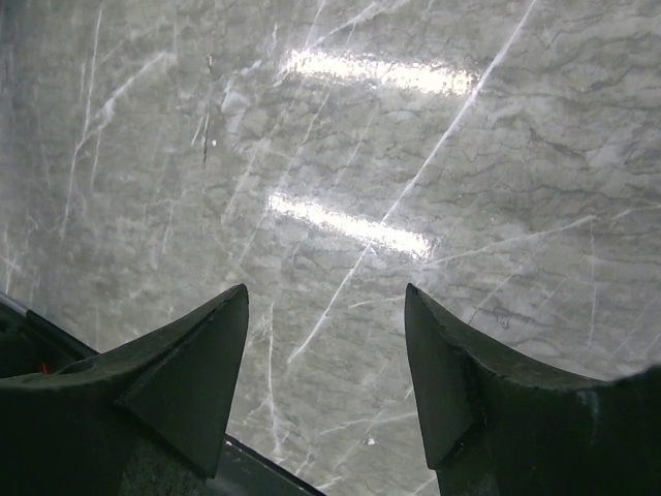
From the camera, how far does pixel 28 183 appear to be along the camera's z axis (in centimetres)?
43.3

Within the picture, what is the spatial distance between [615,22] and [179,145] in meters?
0.284

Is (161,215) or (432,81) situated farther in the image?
(161,215)

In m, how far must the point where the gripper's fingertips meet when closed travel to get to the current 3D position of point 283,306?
0.159

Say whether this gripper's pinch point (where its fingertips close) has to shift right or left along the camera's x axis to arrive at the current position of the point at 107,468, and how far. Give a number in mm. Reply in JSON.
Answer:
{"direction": "left", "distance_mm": 32}

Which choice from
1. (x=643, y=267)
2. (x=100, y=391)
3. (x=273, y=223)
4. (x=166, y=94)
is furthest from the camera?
(x=166, y=94)

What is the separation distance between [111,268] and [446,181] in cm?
33.4

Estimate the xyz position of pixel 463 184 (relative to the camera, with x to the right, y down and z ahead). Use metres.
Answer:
(0.068, -0.034, 0.222)

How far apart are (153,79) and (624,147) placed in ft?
1.037

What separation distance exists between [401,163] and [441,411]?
0.548ft

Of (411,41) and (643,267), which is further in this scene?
(411,41)

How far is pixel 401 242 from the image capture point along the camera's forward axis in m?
0.247

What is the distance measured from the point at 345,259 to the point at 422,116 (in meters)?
0.101

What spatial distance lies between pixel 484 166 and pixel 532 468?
183 mm

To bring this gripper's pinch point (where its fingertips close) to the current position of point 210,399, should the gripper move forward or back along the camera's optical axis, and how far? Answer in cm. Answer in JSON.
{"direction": "back", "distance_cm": 4.2}

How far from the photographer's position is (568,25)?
18.5cm

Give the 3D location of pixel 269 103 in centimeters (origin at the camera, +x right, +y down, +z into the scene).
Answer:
(-4.6, -9.5, 26.9)

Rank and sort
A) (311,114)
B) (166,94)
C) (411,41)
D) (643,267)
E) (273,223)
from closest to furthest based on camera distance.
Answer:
(643,267), (411,41), (311,114), (273,223), (166,94)

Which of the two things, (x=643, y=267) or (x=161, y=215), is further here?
(x=161, y=215)

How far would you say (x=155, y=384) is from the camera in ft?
0.250

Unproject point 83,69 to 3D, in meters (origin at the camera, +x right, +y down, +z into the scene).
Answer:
(-0.223, -0.154, 0.349)

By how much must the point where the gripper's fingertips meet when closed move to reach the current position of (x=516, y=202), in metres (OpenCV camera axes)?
(0.099, -0.042, 0.063)

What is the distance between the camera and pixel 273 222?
289 millimetres

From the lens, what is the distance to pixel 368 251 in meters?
0.259

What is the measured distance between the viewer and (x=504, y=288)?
0.736 ft

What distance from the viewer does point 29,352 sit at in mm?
477

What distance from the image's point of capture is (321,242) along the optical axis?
0.897ft
